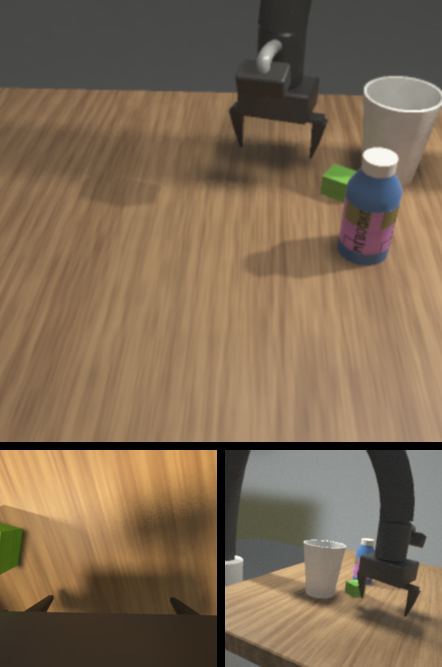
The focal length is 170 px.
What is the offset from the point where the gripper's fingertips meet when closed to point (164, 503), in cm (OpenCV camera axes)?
(3.7, -6.7, -0.4)

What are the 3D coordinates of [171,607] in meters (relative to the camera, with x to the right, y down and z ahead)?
(0.051, 0.040, 0.135)

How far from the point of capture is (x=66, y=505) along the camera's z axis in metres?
0.118

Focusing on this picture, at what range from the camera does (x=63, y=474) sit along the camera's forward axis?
11.3cm

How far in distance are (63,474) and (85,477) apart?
0.049 feet

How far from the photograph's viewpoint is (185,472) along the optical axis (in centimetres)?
10.9

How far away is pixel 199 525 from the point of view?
0.386ft

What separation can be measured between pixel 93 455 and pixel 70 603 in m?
0.111

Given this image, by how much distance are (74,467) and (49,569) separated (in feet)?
0.247

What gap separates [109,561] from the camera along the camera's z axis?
12.7cm

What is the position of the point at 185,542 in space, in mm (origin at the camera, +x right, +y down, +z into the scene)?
(56, -12, 121)

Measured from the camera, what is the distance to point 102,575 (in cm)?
13.0

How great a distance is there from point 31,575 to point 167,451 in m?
0.132

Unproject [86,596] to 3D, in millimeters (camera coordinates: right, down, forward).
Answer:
(-18, 31, 135)

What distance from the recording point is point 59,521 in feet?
0.396

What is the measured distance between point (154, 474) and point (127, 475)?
18mm

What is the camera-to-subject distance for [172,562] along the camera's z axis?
12.5cm

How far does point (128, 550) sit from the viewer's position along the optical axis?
0.124 m
